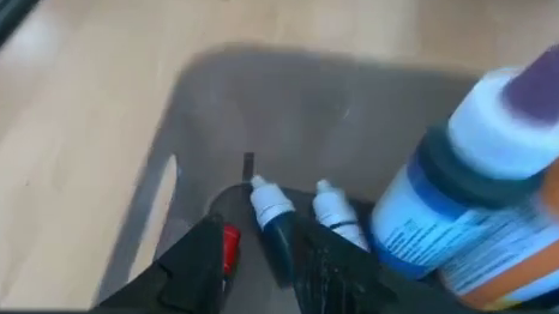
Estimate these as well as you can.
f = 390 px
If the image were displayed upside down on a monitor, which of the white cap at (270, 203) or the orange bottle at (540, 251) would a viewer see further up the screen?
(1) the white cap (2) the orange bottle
(2)
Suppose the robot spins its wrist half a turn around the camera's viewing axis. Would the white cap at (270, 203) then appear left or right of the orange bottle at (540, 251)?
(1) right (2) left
(1)
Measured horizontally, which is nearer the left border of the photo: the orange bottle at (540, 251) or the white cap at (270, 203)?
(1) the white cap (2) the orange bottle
(1)
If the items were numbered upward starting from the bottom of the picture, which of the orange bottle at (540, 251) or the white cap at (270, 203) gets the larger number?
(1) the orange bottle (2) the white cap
(2)
